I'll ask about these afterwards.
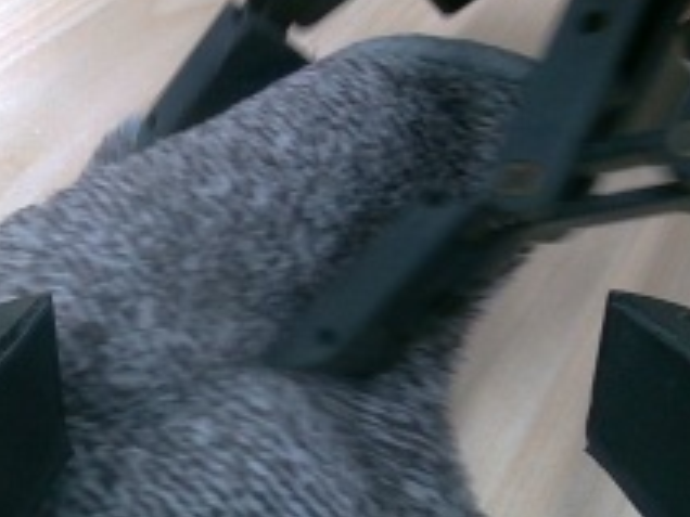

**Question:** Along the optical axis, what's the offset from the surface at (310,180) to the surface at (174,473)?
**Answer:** -41 millimetres

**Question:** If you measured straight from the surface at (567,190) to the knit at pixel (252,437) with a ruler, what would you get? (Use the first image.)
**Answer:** 58 millimetres

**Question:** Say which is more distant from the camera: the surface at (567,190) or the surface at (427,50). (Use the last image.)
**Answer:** the surface at (427,50)

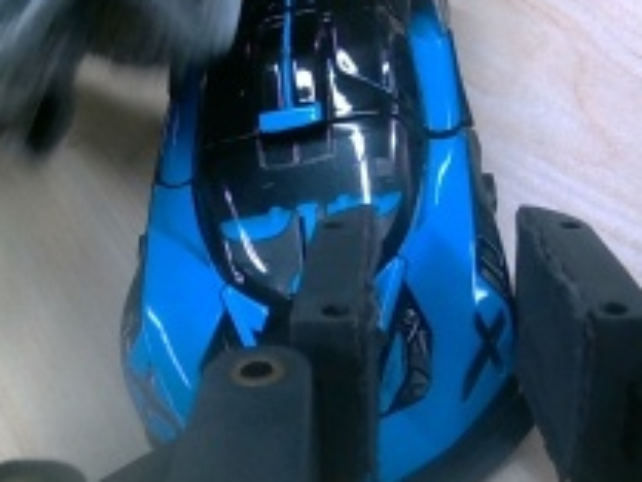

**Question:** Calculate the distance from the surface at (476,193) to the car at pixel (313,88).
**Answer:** 33 millimetres

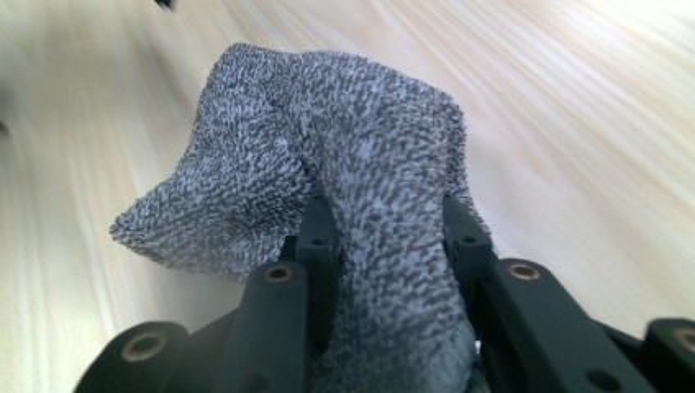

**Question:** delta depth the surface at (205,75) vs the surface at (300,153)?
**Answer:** 105 millimetres

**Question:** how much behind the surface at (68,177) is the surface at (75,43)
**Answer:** 51 millimetres

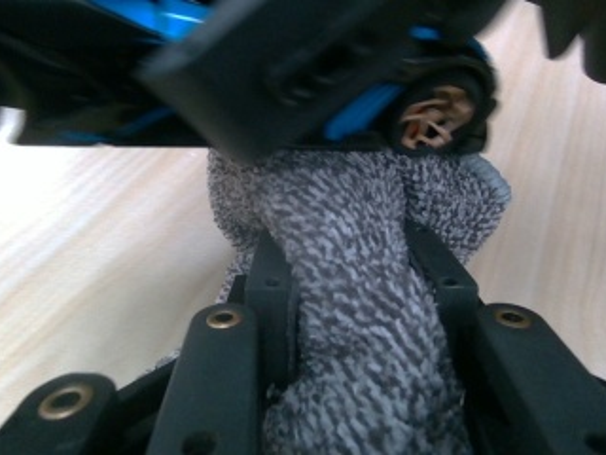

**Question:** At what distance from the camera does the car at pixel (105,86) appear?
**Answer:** 68 millimetres

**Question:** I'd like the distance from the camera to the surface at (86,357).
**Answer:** 147 millimetres

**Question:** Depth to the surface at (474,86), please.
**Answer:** 85 millimetres

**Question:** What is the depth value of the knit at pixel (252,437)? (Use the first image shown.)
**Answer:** 90 millimetres

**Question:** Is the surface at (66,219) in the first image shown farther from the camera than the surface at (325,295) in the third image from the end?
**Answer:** yes

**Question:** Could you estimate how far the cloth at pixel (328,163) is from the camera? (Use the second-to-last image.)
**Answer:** 81 millimetres

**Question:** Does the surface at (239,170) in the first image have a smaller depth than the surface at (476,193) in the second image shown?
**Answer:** no

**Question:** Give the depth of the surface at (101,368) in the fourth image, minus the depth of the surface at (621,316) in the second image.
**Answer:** 78 millimetres

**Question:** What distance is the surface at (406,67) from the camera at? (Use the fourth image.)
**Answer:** 77 millimetres

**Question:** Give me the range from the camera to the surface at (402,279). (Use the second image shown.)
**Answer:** 93 millimetres

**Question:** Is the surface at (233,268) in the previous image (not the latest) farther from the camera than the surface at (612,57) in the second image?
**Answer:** no

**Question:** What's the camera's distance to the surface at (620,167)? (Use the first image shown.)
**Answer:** 107 millimetres

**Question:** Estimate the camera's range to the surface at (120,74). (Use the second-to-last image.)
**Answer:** 204 millimetres

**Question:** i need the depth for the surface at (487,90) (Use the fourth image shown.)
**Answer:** 86 millimetres

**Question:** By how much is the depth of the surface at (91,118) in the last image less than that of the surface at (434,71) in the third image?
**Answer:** 105 millimetres

